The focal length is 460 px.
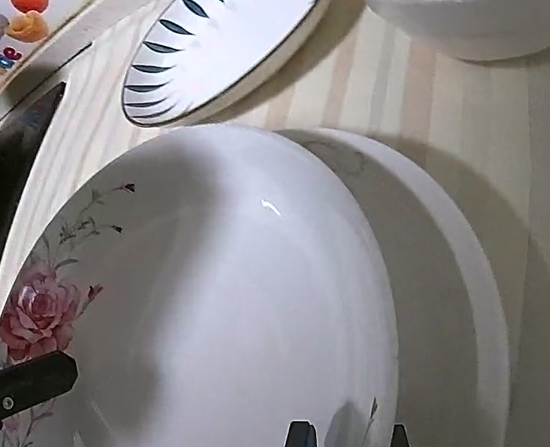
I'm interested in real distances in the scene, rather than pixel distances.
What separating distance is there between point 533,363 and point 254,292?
10.4cm

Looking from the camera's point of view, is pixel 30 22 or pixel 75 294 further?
pixel 30 22

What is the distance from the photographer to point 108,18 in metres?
0.526

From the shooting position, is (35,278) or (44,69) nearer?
(35,278)

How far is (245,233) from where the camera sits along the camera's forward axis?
169 mm

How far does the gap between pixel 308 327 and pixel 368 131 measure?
12.2 centimetres

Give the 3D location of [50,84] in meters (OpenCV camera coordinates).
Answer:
(-0.332, -0.216, 0.616)

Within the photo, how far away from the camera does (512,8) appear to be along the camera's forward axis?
0.481 feet

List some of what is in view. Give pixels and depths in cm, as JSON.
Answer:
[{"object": "plate", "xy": [213, 333], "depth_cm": 16.8}]

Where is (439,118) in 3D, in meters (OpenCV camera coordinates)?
(0.074, -0.052, 0.207)

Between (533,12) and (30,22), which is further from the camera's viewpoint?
(30,22)

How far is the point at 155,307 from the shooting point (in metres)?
0.188

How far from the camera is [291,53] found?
0.863 feet

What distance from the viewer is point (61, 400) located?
7.37 inches

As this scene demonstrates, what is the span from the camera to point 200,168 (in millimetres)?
178

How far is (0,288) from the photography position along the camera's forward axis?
1.520ft

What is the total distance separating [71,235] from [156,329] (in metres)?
0.061
